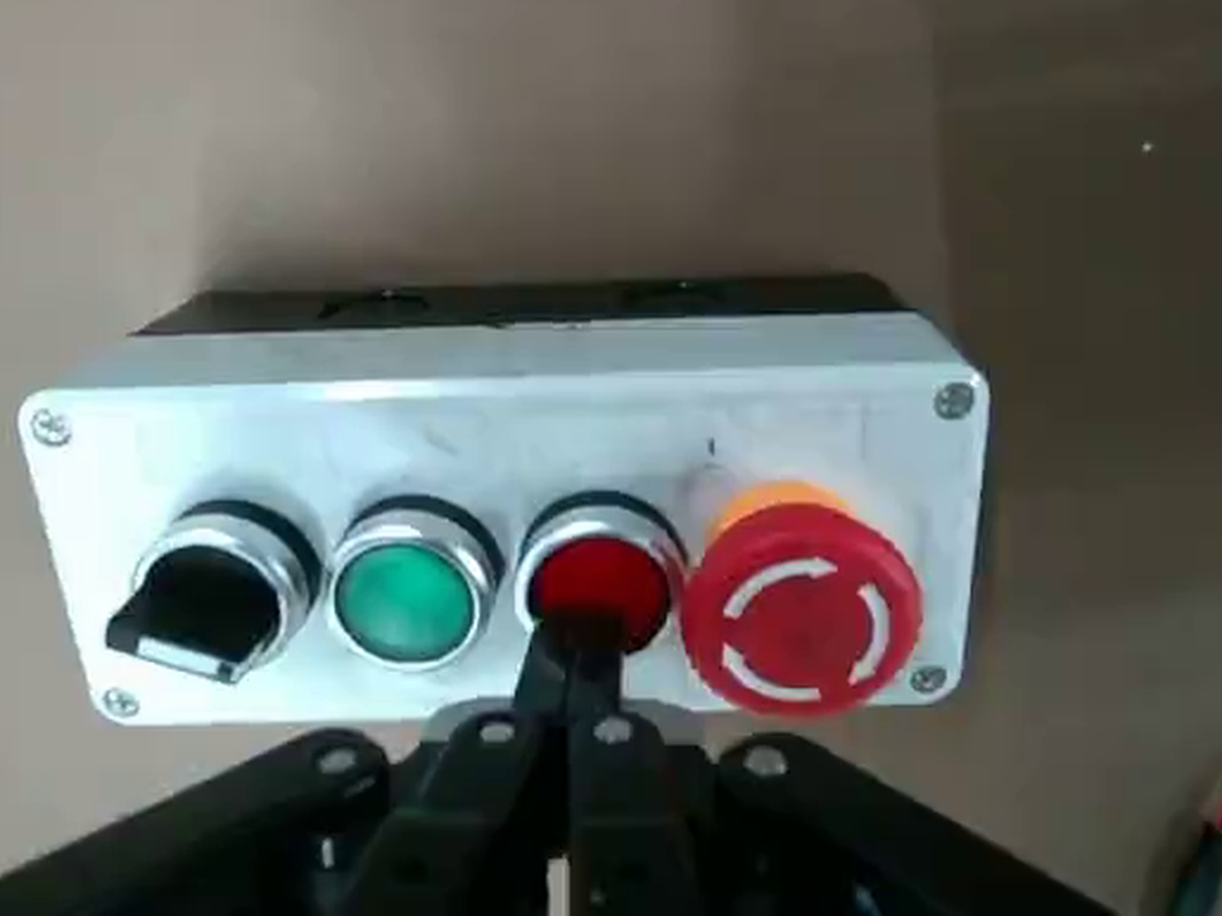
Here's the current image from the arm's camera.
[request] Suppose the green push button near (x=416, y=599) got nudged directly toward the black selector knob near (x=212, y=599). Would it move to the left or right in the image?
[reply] left
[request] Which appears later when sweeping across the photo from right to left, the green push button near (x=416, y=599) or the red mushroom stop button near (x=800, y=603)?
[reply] the green push button
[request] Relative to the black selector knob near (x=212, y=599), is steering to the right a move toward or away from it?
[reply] away from
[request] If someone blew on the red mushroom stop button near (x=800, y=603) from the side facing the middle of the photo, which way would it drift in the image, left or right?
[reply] right
